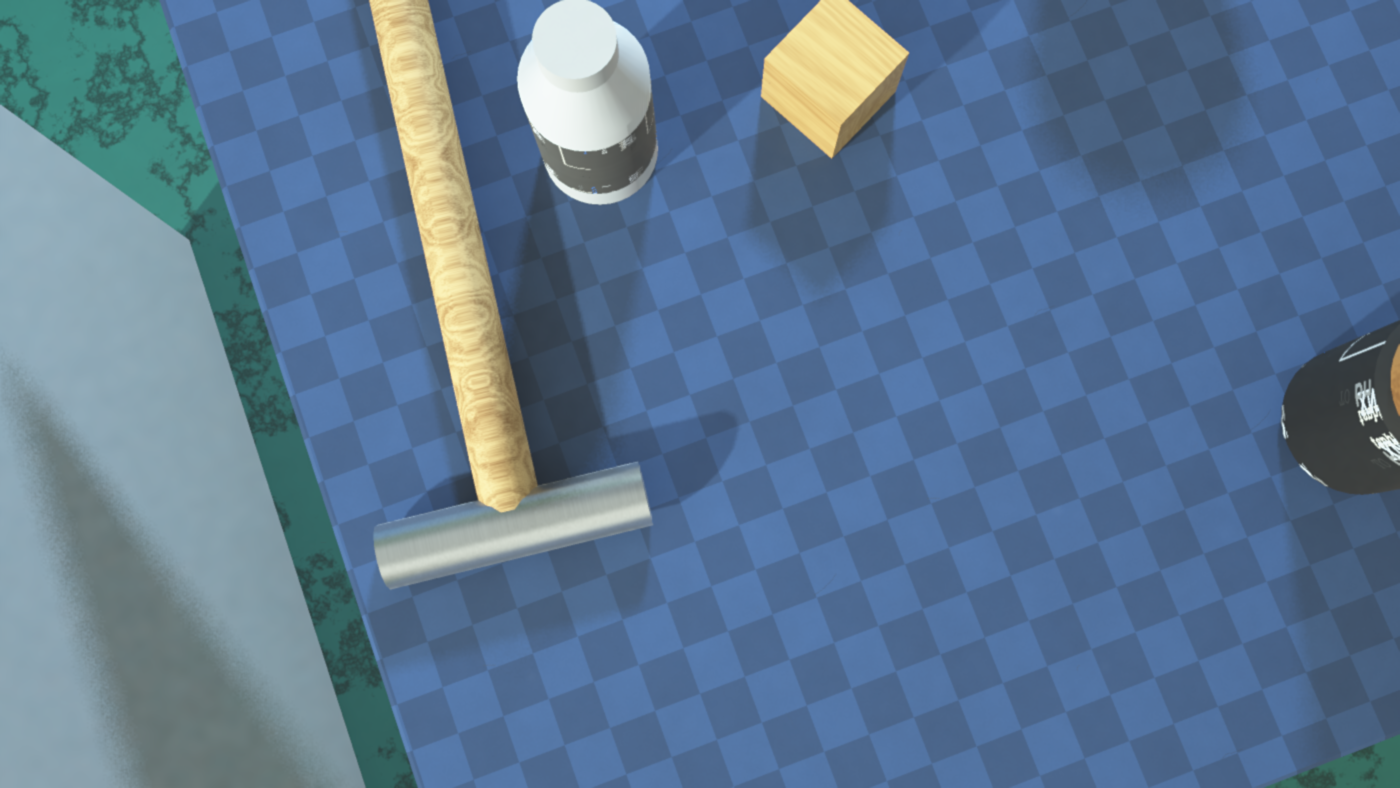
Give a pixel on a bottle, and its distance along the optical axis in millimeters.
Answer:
(589,102), 503 millimeters

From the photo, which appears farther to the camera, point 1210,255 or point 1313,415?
point 1210,255

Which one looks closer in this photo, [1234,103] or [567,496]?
[567,496]

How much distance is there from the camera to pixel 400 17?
585 millimetres

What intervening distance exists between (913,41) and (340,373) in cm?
28.9

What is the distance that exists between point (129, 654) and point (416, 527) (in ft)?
1.345

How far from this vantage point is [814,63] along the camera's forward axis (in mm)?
563

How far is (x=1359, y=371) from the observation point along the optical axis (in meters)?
0.508

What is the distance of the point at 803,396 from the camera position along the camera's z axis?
1.915 feet

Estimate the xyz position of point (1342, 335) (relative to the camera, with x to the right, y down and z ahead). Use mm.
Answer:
(274, -25, 586)

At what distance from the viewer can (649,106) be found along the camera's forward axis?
535 mm

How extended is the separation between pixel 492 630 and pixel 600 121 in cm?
21.3

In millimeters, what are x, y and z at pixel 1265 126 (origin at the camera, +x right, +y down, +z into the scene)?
(247, -117, 601)

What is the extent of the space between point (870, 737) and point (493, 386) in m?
0.210

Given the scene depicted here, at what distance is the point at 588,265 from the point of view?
59.3 cm

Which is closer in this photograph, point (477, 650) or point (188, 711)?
point (477, 650)

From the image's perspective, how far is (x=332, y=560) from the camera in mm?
1289

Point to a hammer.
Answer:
[475, 353]

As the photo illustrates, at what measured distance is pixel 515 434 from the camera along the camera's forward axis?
560mm
